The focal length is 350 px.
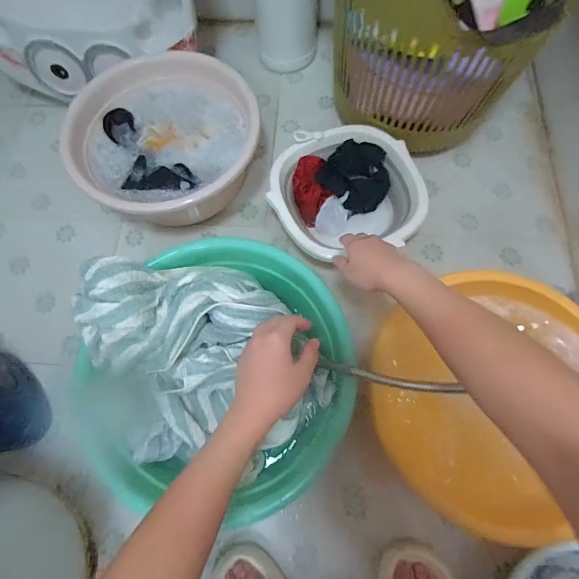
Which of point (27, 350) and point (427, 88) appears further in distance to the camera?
point (27, 350)

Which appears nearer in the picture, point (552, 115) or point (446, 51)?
point (446, 51)

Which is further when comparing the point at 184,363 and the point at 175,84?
the point at 175,84

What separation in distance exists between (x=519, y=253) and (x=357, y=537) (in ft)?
1.93

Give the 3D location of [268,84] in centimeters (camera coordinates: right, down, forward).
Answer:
(-4.8, -47.8, 82.0)

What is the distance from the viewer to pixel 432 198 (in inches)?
28.50

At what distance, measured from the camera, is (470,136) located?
0.74 meters

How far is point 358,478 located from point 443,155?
64.4cm

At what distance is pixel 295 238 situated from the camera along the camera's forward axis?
0.61 metres

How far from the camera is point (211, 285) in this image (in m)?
0.47

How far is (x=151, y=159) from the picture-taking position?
663 mm

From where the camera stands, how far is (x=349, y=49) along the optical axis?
60.8cm

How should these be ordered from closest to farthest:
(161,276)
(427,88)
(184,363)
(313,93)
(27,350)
(184,363) → (161,276) → (427,88) → (27,350) → (313,93)

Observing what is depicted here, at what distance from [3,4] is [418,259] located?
904mm

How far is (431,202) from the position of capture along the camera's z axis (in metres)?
0.72

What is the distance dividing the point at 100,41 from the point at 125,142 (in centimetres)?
19.9

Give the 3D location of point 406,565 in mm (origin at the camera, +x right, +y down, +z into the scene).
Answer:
(166, 389, 497)

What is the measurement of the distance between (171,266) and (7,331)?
1.295 feet

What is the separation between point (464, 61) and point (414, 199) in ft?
0.71

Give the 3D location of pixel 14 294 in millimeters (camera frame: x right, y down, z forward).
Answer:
(-540, 10, 691)

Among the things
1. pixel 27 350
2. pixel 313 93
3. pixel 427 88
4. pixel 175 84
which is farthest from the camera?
pixel 313 93

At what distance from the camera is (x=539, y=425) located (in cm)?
24.3

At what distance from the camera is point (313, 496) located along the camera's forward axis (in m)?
0.56
